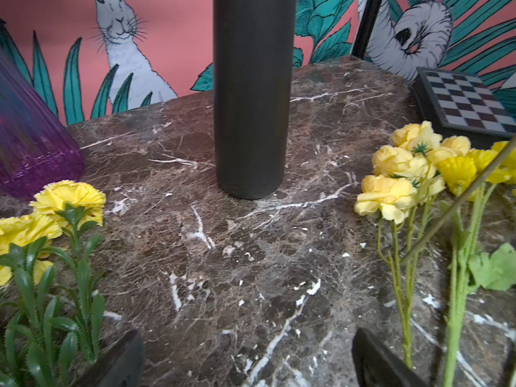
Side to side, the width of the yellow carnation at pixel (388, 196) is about 60 millimeters.
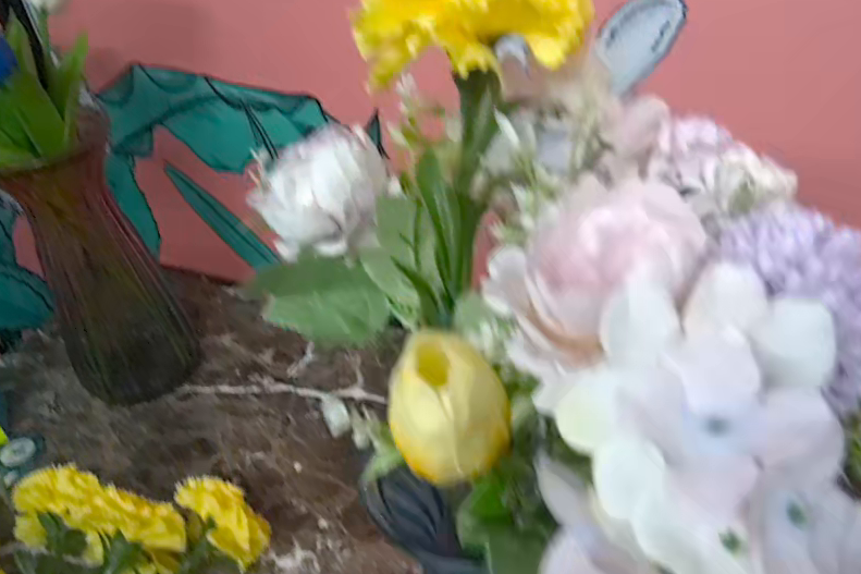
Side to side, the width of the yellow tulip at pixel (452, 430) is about 31 millimeters.
